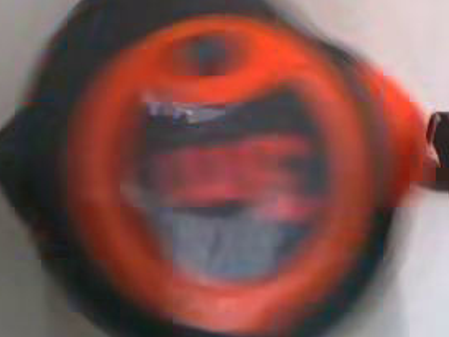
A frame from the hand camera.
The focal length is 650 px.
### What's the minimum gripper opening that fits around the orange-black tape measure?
Approximately 0.053 m.

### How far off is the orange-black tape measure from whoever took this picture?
Depth: 0.077 m.

